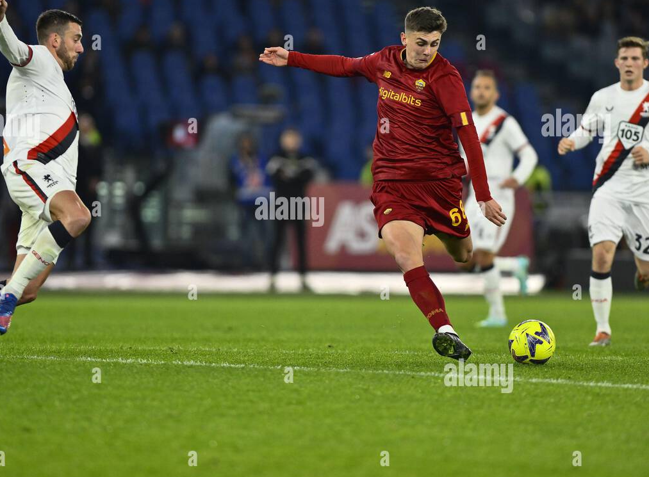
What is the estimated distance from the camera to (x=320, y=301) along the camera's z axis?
14.3 meters

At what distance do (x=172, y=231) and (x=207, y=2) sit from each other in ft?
23.2

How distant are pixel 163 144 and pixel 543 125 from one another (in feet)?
28.5

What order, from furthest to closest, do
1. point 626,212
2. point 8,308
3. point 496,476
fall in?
point 626,212 > point 8,308 > point 496,476

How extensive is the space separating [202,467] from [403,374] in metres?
2.64

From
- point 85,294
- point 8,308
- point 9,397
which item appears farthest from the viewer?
point 85,294

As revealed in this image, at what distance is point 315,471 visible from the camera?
418 centimetres

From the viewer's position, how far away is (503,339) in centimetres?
933

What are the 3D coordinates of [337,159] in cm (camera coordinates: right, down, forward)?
(24, -149, 2286)

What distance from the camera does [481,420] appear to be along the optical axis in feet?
17.0

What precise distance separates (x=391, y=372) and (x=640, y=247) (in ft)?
10.8

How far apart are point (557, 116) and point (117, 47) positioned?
933cm

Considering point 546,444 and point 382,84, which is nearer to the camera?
point 546,444

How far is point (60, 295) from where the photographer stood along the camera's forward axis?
573 inches

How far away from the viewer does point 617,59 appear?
30.6 feet

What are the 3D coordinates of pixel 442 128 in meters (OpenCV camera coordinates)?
(0.73, -0.69, 7.53)

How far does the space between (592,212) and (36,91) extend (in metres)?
4.35

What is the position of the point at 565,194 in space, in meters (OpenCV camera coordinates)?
(4.36, -0.80, 22.00)

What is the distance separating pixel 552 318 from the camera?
1190 centimetres

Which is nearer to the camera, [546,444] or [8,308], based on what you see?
[546,444]

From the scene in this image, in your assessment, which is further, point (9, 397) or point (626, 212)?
point (626, 212)

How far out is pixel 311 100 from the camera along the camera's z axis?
24.3 metres

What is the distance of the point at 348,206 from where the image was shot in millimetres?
19176
